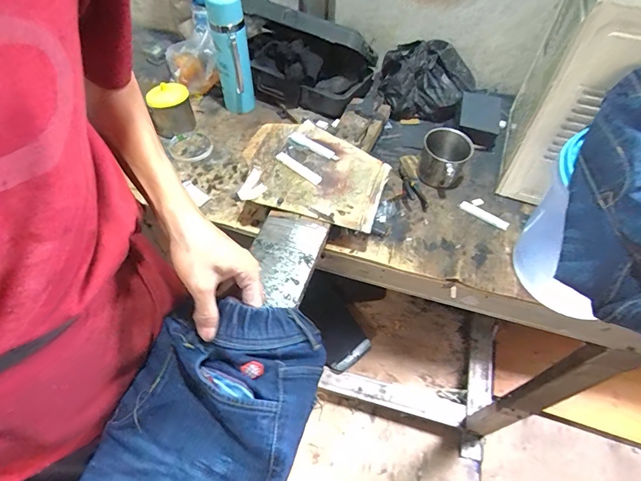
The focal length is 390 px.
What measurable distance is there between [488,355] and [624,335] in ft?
2.542

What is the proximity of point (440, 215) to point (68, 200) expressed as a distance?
1.803 ft

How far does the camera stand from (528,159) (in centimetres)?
62.2

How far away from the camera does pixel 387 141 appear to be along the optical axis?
76.6cm

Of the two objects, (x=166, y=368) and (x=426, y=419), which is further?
(x=426, y=419)

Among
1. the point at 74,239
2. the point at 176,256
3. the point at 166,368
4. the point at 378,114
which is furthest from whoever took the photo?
the point at 378,114

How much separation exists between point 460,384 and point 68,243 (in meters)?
1.292

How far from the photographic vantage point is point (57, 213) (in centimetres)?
26.6

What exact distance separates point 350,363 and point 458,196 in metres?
0.782

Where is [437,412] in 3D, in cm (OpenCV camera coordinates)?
(37.0, 54.4, 122.0)

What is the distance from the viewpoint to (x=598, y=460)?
46.87 inches

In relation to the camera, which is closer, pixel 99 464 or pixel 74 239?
pixel 74 239

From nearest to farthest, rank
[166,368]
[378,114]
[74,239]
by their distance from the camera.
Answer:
[74,239], [166,368], [378,114]

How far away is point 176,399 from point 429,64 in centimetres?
70.1

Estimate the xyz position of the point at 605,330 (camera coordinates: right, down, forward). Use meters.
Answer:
(0.435, 0.137, 0.588)

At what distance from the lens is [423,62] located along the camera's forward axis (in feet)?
2.416

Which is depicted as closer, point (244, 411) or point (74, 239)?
point (74, 239)

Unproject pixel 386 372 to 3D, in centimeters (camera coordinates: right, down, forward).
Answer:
(22.3, 44.3, 129.8)

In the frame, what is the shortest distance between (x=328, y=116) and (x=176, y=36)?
18.83 inches

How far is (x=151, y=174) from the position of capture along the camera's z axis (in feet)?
1.305

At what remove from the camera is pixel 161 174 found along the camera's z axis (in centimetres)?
39.9

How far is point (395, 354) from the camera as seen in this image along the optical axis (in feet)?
4.386

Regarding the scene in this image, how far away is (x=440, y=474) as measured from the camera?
1.165 metres
